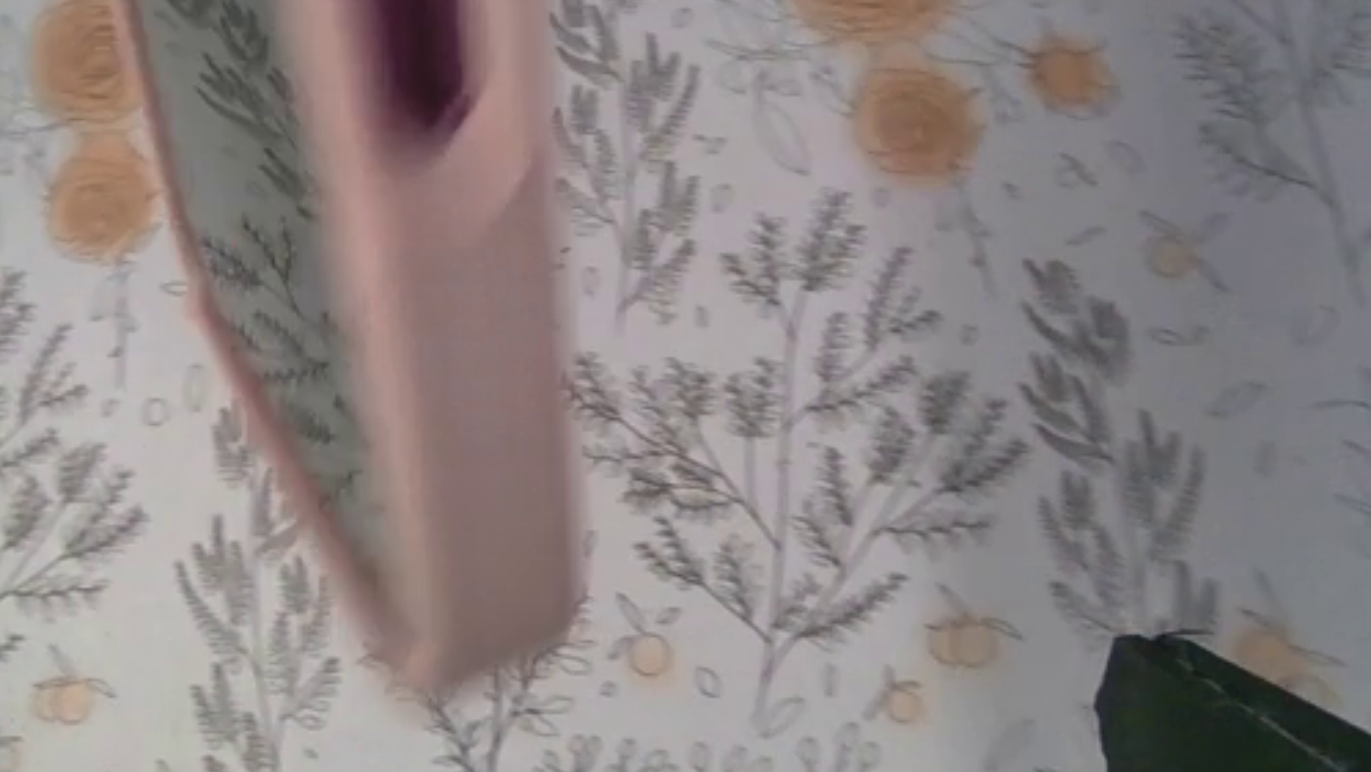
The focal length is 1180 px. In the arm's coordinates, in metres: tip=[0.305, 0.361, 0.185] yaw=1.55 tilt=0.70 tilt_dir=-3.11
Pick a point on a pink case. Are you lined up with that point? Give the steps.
Pink case: pixel (410, 155)
Where the gripper would land if it went straight down: (590, 649)
Error right in the image ≈ -0.003 m
Error up in the image ≈ 0.029 m
Image right, in the arm's axes = (cos(yaw), sin(yaw)) = (cos(1.55), sin(1.55)) = (0.021, 1.000)
Image up, in the arm's axes = (-sin(yaw), cos(yaw)) = (-1.000, 0.021)
Move = error right × image right + error up × image up = -0.003 × (0.021, 1.000) + 0.029 × (-1.000, 0.021) = (-0.029, -0.002) m
Goal = tip + move = (0.305, 0.361) + (-0.029, -0.002) = (0.276, 0.359) m
Distance to move = √((-0.029)² + (-0.002)²) = 0.029 m
Lined up (within 0.02 m)? 0.029 ≥ 0.02, so no
